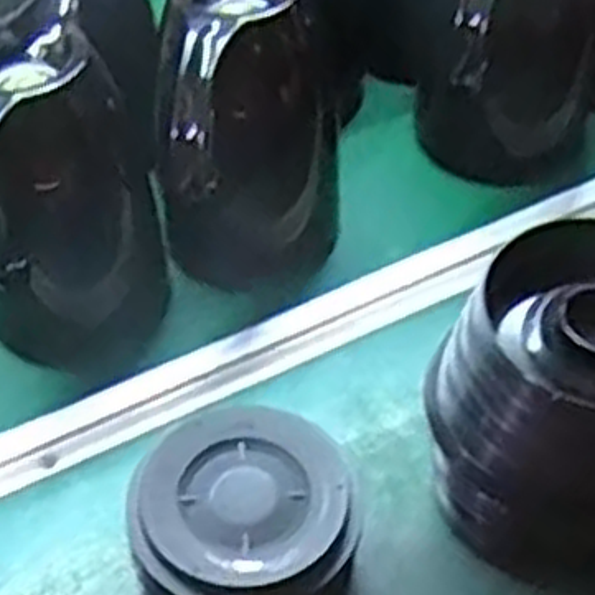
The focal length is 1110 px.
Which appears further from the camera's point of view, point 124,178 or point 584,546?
point 124,178

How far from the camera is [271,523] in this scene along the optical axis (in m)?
0.573

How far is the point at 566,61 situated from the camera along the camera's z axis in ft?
2.639

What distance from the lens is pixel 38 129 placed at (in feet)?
2.233

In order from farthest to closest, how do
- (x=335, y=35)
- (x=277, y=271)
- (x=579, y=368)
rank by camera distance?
1. (x=335, y=35)
2. (x=277, y=271)
3. (x=579, y=368)

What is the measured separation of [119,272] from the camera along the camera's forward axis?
740 mm

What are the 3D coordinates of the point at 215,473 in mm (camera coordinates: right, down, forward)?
(-44, 95, 594)

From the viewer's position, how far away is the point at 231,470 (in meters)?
0.595

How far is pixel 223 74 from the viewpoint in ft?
2.360

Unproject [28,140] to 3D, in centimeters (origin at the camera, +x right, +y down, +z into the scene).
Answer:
(-16.4, -9.5, 67.9)

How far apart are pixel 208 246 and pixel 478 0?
0.234 meters

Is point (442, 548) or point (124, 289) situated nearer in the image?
point (442, 548)

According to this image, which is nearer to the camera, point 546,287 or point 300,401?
point 546,287

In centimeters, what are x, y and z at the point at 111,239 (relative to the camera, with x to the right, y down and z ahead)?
(-12.2, -3.8, 73.0)

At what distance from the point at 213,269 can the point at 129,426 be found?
0.134m

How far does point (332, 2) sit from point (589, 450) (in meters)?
0.443

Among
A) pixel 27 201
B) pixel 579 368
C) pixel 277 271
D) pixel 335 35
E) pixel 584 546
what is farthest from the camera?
pixel 335 35

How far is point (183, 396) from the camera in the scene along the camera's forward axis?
0.704 meters

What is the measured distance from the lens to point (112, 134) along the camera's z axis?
0.706 metres

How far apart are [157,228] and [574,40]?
319 mm

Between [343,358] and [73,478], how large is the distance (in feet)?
0.631

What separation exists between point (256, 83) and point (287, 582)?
33.1 centimetres

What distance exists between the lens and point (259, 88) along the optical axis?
0.731 meters
